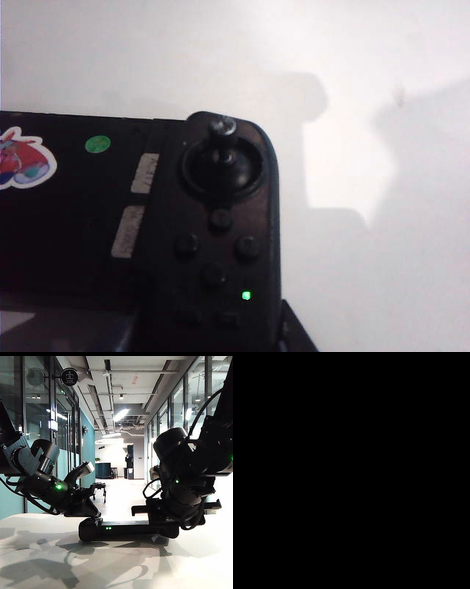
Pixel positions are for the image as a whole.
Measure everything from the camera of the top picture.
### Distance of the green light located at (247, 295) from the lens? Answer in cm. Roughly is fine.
About 9 centimeters

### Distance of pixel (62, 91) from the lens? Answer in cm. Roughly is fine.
About 19 centimeters

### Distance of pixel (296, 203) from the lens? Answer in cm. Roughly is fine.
About 16 centimeters

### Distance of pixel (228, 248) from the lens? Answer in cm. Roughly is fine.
About 10 centimeters

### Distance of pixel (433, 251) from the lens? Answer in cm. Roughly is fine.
About 15 centimeters

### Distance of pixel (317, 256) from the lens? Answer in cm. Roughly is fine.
About 15 centimeters

